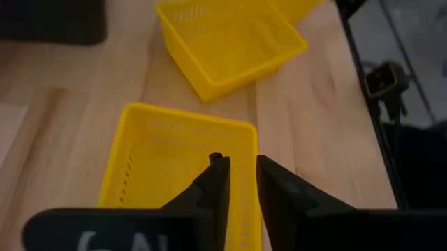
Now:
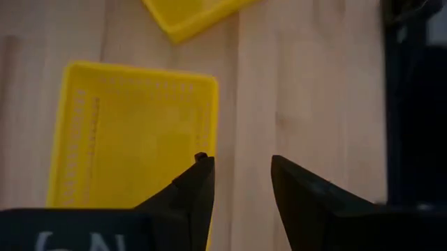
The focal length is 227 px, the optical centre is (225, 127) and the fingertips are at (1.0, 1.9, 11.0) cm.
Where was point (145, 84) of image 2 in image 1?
[188, 130]
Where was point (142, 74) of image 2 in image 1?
[190, 118]
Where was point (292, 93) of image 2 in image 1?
[306, 150]
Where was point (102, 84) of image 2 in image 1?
[148, 127]
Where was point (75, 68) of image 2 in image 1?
[133, 108]
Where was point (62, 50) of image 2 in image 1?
[105, 102]
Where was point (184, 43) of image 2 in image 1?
[211, 104]
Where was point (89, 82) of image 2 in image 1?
[138, 124]
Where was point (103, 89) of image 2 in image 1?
[150, 132]
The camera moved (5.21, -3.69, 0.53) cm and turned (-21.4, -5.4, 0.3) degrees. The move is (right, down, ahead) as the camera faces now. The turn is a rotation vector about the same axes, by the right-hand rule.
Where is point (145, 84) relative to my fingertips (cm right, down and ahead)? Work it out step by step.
Match in image 1: (188, 130)
Lens distortion: small
With the camera's turn undone = (188, 130) rotated by (21.4, 5.4, -0.3) degrees = (208, 42)
Disparity in x = 208 - 145 = 63 px
Pixels from centre = 208 - 225 = -17 px
Depth = (focal length * move right - pixels from centre * move ahead) / disparity = (227 * 5.21 - (-17) * 0.53) / 63 = (1182.67 - (-9.01)) / 63 = 1191.68 / 63 = 18.9 cm
Right of the camera = (x - centre x) * depth / focal length = (145 - 225) * 18.9 / 227 = -6.7 cm
Down from the camera = (y - centre y) * depth / focal length = (84 - 127) * 18.9 / 227 = -3.6 cm
From the fingertips = (right, down, depth) - fingertips = (-6.7, -3.6, 18.9) - (1.0, 1.9, 11.0) = (-7.7, -5.5, 7.9) cm
Would the fingertips close on that exact spot? no
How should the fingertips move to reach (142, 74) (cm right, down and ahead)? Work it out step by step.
Match in image 1: (190, 118)
Lens distortion: small
With the camera's turn undone = (190, 118) rotated by (21.4, 5.4, -0.3) degrees = (209, 28)
Disparity in x = 209 - 142 = 67 px
Pixels from centre = 209 - 225 = -16 px
Depth = (focal length * move right - pixels from centre * move ahead) / disparity = (227 * 5.21 - (-16) * 0.53) / 67 = (1182.67 - (-8.48)) / 67 = 1191.15 / 67 = 17.8 cm
Right of the camera = (x - centre x) * depth / focal length = (142 - 225) * 17.8 / 227 = -6.5 cm
Down from the camera = (y - centre y) * depth / focal length = (74 - 127) * 17.8 / 227 = -4.2 cm
From the fingertips = (right, down, depth) - fingertips = (-6.5, -4.2, 17.8) - (1.0, 1.9, 11.0) = (-7.5, -6.1, 6.8) cm
Would the fingertips close on that exact spot? no
